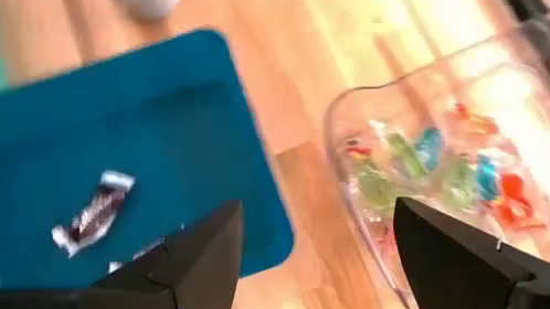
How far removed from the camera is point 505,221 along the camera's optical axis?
11.72 inches

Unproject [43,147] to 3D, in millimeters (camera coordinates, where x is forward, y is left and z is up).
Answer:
(329, 208, 6)

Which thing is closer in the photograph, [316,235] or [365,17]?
[316,235]

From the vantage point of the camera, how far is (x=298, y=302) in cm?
29.9

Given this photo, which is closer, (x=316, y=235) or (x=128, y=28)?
(x=316, y=235)

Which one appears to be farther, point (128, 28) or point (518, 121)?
point (128, 28)

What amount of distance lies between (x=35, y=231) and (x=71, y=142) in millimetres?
81

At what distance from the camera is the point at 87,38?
1.153ft

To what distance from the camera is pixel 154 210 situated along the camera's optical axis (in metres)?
0.316

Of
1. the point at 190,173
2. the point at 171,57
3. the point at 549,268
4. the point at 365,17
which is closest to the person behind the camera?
the point at 549,268

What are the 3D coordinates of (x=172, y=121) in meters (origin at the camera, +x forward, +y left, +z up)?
(0.331, 0.093, 0.030)

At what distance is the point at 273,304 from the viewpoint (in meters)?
0.299

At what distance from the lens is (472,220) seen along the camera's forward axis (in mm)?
293

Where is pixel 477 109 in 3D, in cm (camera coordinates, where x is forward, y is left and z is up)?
(32.7, -19.0, 4.2)

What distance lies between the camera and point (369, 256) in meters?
0.302

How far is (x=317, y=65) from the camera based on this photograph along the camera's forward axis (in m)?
0.340

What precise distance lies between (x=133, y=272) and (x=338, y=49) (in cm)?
31.7

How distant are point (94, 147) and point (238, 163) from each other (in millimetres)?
131

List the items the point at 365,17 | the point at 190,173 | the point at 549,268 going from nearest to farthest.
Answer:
1. the point at 549,268
2. the point at 190,173
3. the point at 365,17

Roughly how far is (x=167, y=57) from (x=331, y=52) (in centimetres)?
15.2

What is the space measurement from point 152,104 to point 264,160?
0.135m

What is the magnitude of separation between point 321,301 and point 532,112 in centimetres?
26.2

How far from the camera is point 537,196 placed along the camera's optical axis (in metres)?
0.309
